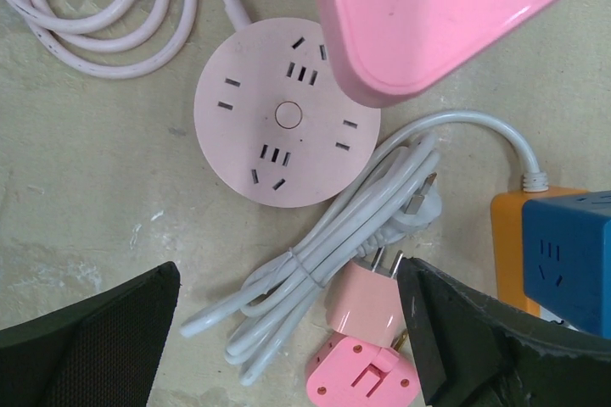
Question: To line up with the orange power strip, should the gripper sidestep left or right?
Answer: Right

Question: Horizontally in the frame, is the hand to the right or left of the pale pink plug?
Answer: Left

Question: In terms of horizontal position, does the gripper sit left of the blue cube socket?
Answer: Yes

Question: is the gripper on target to within 0.04 m relative to the round pink socket hub?
Answer: Yes

Question: Regarding the picture, is the darker pink adapter down or up from the pale pink plug?
Answer: Down

Question: Hey, the gripper's getting a bit close to the darker pink adapter — which way should it scoot sideways to line up?
Answer: Right

Question: which direction in depth does the blue cube socket travel to get to the darker pink adapter: farther from the camera or closer to it?
Answer: Farther

Question: When the blue cube socket is moved to the darker pink adapter, is the motion up or down in the image?
Answer: Down

